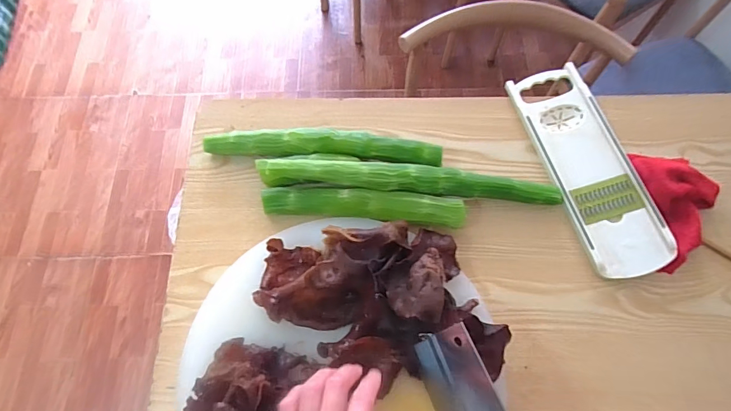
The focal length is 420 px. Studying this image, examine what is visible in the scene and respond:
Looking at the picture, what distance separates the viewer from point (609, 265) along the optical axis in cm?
52.6

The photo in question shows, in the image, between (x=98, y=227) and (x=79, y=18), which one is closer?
(x=98, y=227)

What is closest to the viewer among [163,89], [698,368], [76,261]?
[698,368]

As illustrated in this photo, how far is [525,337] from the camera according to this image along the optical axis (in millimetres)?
508

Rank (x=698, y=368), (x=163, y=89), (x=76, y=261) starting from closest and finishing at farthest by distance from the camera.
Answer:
1. (x=698, y=368)
2. (x=76, y=261)
3. (x=163, y=89)

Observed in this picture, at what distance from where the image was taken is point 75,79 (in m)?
1.55

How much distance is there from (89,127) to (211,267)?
125.4cm

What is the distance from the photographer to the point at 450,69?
1.56 metres

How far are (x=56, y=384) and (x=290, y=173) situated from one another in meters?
1.17

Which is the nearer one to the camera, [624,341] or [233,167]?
[624,341]

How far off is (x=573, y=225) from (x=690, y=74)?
0.78 metres

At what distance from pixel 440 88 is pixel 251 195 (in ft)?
3.86

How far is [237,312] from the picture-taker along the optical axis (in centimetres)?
49.7

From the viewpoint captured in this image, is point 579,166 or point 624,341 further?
point 579,166

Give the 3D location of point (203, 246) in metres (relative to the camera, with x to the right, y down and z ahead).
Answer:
(-0.215, 0.054, 0.555)

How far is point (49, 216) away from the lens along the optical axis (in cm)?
134.9

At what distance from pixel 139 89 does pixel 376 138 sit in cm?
133.5

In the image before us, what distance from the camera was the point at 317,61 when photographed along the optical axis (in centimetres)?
158.3

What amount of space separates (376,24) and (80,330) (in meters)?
1.47

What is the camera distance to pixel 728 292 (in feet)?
1.75

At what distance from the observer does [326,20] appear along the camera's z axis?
1.69m

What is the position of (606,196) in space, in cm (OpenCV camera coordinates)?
(32.4, -1.2, 56.1)

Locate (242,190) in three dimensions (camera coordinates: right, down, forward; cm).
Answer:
(-17.1, -2.1, 57.8)
